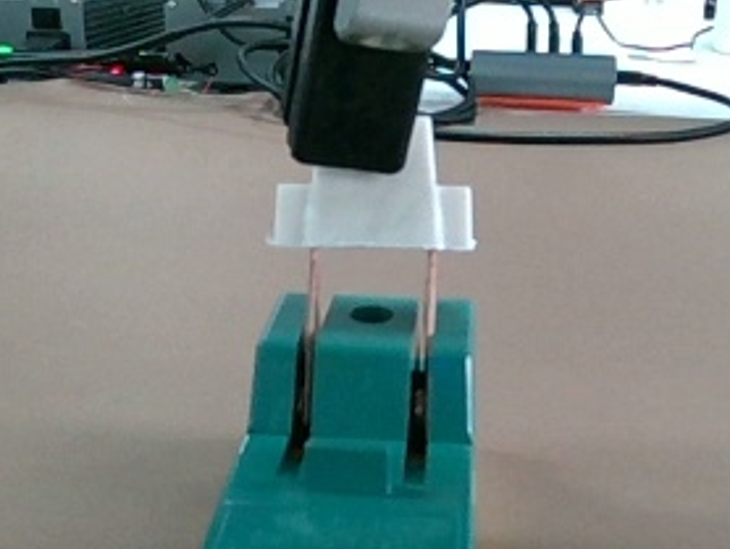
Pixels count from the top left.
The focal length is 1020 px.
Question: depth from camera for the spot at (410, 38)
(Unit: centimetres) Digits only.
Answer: 17.5

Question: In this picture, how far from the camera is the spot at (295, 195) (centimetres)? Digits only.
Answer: 20.7

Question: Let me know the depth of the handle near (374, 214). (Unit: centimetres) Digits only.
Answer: 19.9

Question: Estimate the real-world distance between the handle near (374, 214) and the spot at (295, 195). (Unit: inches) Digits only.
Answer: 0.7

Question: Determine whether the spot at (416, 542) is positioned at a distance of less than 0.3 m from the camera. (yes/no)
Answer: yes

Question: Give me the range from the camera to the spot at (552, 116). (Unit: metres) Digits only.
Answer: 0.604

